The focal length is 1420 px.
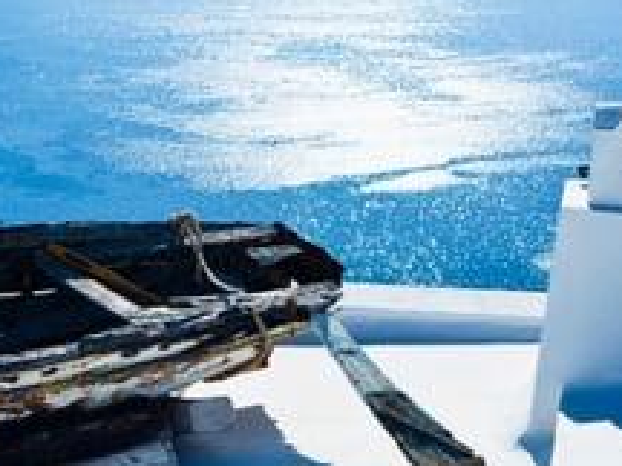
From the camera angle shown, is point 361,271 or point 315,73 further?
point 315,73

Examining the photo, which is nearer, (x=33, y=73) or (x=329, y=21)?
(x=33, y=73)

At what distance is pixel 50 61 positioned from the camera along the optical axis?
3905 centimetres

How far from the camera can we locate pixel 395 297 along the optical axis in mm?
7865

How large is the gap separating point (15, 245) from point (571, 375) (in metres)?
2.63

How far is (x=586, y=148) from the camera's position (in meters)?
28.4

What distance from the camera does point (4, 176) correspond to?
2679 cm

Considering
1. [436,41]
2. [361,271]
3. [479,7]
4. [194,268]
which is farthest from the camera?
[479,7]

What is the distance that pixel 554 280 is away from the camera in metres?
5.90

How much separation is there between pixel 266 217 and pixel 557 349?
18.7 meters

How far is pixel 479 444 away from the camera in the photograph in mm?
6217

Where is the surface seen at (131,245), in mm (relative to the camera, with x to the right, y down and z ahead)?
(-884, 64, 6949)

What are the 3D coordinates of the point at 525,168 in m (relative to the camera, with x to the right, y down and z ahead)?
(3.97, -1.21, 27.46)

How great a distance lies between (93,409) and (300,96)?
29782mm

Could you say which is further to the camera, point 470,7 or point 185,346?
point 470,7

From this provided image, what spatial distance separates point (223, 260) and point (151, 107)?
27.0 metres

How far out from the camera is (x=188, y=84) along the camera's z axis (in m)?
36.7

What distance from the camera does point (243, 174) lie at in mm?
27680

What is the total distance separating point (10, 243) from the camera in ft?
21.9

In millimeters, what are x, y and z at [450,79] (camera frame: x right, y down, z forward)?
(3510, -3931, 37075)

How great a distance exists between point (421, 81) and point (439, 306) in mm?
29204

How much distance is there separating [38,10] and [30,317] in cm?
4514

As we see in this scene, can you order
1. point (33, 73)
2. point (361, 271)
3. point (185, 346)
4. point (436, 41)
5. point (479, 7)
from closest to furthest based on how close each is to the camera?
point (185, 346)
point (361, 271)
point (33, 73)
point (436, 41)
point (479, 7)
